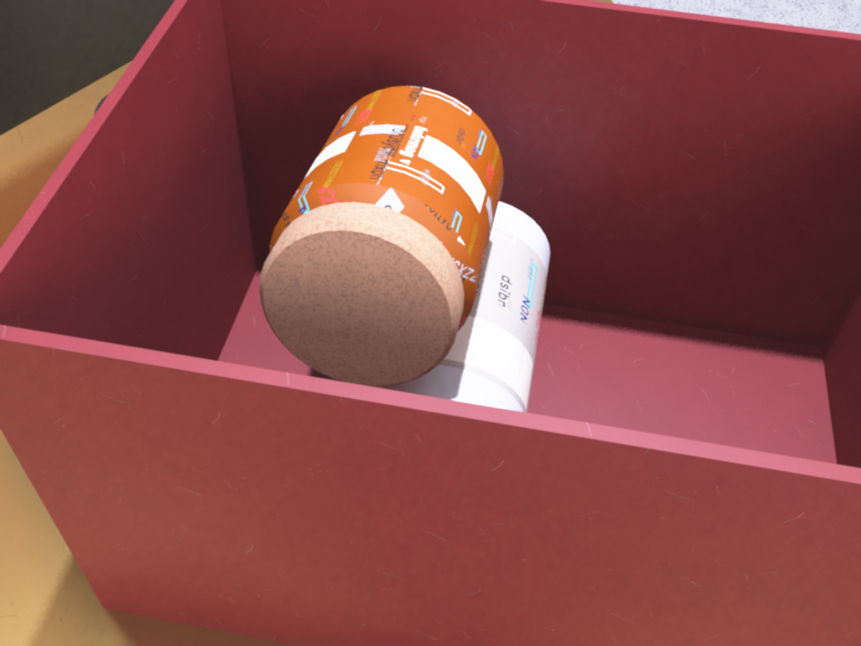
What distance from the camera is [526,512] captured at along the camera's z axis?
247 millimetres

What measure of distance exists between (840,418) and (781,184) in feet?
0.369

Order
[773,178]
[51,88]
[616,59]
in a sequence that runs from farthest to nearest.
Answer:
[51,88]
[773,178]
[616,59]

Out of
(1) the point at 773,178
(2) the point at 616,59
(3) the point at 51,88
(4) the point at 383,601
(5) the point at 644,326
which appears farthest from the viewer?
(5) the point at 644,326

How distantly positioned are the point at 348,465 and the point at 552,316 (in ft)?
0.783

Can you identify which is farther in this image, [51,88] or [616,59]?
[51,88]

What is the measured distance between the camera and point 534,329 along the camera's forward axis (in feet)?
1.224

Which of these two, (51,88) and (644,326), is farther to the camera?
(644,326)

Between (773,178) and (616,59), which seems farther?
(773,178)

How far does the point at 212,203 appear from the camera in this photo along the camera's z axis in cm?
39.7

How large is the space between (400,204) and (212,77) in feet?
0.462

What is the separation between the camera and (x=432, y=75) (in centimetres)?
37.9

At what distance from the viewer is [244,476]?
260 mm

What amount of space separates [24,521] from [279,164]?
0.193 m

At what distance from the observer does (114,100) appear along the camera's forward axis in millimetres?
296

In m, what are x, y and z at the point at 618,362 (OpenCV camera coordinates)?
(0.092, 0.019, 0.446)

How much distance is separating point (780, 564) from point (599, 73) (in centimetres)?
20.6

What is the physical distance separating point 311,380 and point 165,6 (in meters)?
0.304

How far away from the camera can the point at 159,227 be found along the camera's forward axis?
1.131 feet

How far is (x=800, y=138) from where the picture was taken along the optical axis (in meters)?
0.370

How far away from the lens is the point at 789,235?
1.338 feet

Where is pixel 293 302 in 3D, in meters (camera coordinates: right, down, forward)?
(-0.043, -0.006, 0.287)

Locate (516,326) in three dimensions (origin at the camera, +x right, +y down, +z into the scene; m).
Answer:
(0.034, 0.001, 0.360)
